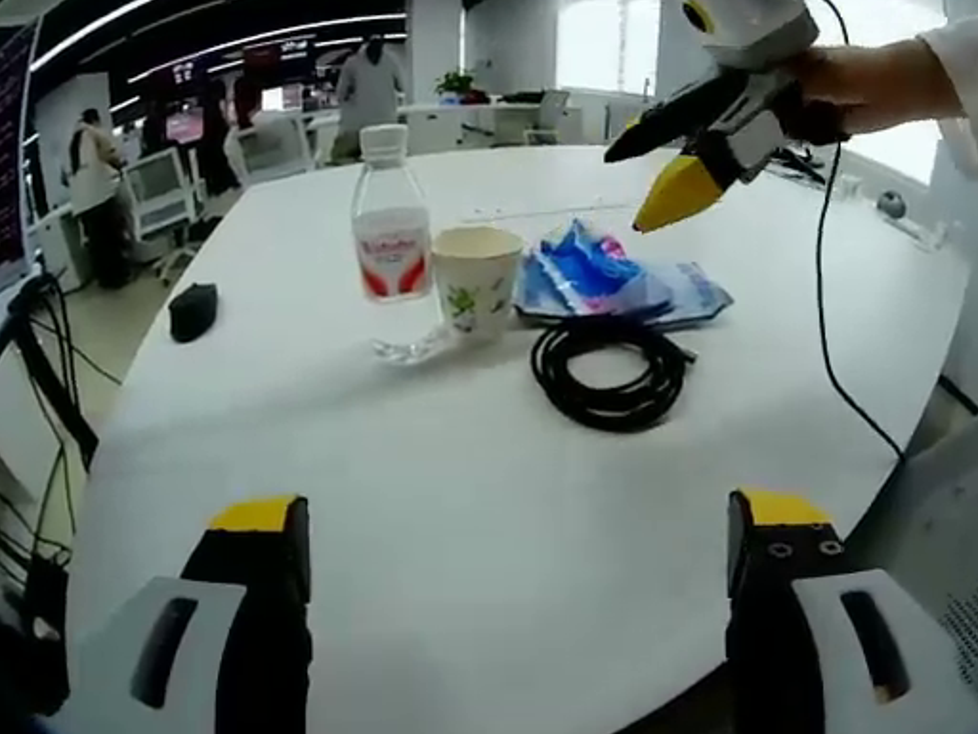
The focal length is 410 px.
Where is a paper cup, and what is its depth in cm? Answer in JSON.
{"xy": [476, 260], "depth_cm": 28.4}
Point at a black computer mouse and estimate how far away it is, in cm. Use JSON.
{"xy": [191, 312], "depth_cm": 32.1}
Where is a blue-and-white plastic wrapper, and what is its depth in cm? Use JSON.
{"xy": [577, 274], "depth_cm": 39.3}
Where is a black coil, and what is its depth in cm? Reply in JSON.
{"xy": [638, 404], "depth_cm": 26.9}
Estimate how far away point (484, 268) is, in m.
0.29
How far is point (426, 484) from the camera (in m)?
0.22
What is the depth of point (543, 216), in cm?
60.0
